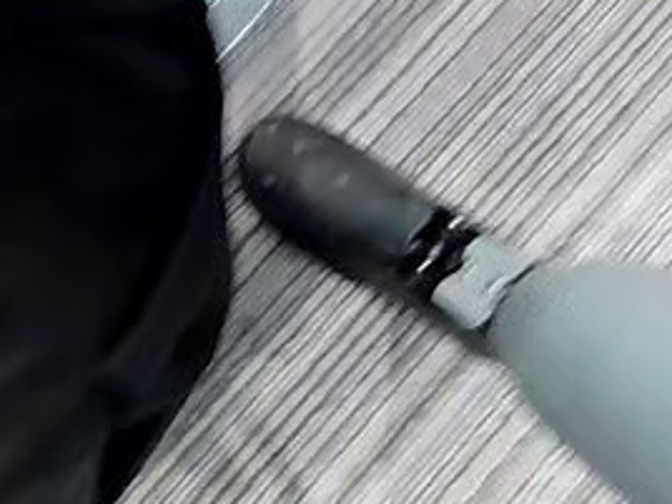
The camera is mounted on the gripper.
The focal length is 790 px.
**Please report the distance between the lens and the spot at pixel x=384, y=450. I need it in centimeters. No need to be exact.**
44 cm

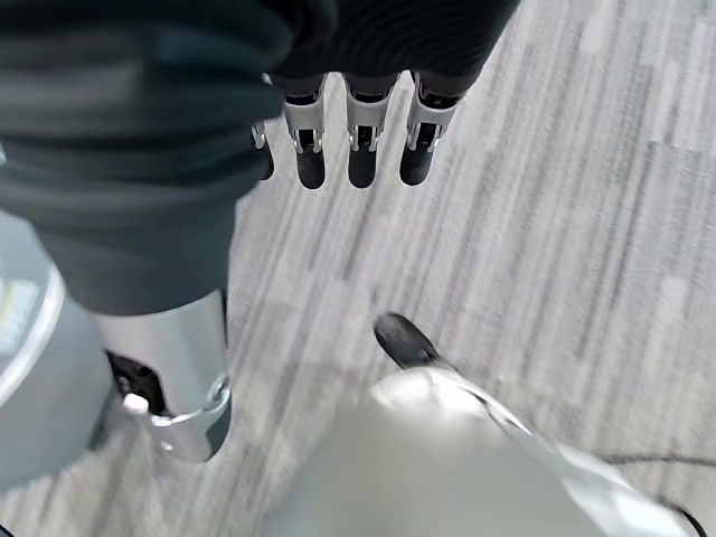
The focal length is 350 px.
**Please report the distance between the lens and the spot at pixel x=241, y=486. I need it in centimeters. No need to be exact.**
62 cm

